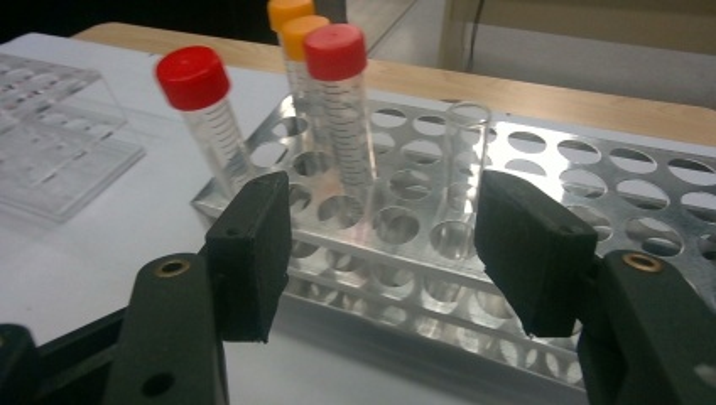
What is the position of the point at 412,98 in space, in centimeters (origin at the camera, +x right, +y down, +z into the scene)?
(5.2, -9.7, 34.4)

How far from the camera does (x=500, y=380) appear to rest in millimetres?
173

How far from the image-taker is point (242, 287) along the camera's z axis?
0.07 meters

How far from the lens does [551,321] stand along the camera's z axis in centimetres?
7.9

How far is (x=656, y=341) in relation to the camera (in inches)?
2.07

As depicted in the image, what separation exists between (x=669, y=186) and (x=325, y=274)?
15.2 centimetres

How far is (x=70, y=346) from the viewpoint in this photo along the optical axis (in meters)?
0.06

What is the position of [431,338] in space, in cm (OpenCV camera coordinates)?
(3.4, 6.2, 16.7)

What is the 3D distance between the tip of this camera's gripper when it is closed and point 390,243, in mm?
27

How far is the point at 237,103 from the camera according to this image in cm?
34.8

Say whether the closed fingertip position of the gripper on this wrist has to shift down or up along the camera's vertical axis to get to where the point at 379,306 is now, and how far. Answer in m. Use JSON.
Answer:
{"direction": "down", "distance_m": 0.041}

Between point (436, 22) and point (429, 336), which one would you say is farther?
point (436, 22)

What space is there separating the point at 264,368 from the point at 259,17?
1.48 metres

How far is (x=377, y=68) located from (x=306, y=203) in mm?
321

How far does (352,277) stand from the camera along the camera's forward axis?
157mm

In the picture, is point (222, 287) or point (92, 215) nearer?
point (222, 287)

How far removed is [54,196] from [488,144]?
0.29m

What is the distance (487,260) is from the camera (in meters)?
0.10

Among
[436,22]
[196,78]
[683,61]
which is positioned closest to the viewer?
[196,78]

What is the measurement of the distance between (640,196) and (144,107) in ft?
1.27

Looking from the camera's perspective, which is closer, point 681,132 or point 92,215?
point 92,215

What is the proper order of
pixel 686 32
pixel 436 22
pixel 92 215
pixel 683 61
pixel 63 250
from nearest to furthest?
1. pixel 63 250
2. pixel 92 215
3. pixel 686 32
4. pixel 683 61
5. pixel 436 22

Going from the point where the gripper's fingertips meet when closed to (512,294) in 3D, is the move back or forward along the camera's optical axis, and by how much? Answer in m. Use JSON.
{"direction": "back", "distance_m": 0.024}

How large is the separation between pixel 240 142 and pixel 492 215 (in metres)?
0.10

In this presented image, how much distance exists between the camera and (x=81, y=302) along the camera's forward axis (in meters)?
0.21

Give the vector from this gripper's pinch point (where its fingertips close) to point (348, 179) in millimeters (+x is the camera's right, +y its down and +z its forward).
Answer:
(-13, -16, 46)

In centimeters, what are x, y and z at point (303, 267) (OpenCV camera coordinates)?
(-2.4, 2.9, 16.5)
